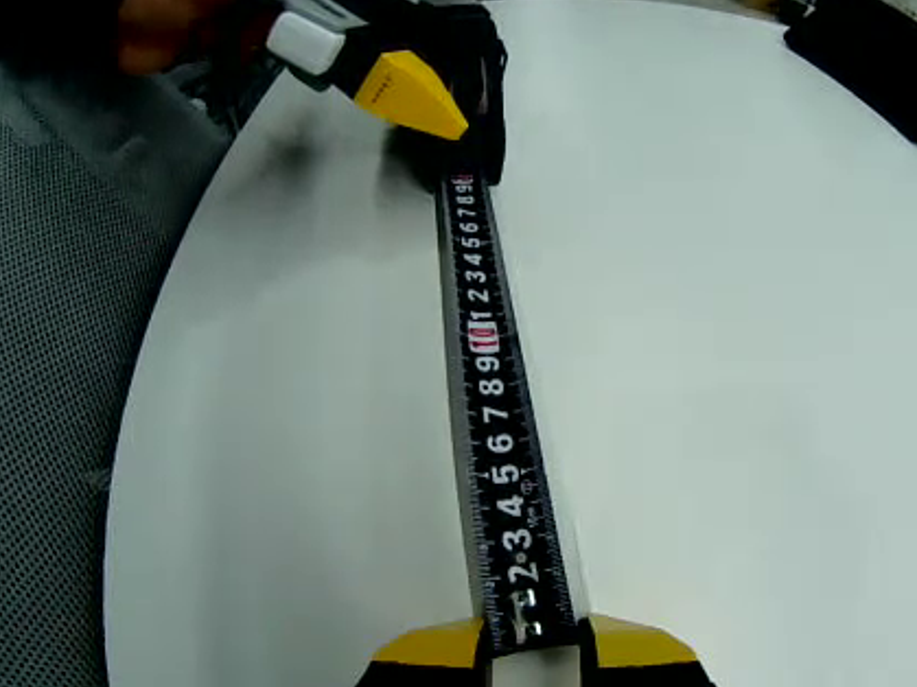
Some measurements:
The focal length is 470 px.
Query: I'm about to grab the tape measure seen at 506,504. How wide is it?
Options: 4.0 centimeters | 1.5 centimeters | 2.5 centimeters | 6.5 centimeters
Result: 2.5 centimeters
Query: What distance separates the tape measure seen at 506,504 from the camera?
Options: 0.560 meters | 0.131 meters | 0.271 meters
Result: 0.131 meters
